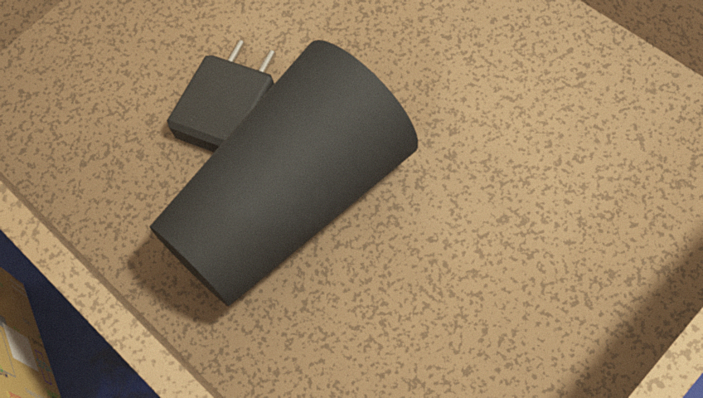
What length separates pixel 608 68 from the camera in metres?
0.453

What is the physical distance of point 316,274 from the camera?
42.4cm

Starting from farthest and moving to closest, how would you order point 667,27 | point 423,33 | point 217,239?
point 423,33
point 667,27
point 217,239

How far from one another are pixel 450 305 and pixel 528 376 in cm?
4.7

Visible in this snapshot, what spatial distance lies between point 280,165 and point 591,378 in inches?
6.51

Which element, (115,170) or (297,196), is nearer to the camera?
(297,196)

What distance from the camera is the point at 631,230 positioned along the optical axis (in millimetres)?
415

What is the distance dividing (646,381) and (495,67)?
0.228 m

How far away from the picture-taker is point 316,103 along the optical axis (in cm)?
38.3

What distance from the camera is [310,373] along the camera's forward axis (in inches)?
15.90

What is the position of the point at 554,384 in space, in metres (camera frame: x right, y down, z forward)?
(0.090, 0.082, 0.389)

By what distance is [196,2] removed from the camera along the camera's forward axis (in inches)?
19.78

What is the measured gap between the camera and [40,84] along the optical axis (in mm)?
491

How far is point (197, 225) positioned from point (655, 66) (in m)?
0.247

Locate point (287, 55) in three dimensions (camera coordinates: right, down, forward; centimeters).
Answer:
(-3.5, -7.8, 48.0)

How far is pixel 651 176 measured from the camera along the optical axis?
16.75 inches

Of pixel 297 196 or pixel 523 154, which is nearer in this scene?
pixel 297 196
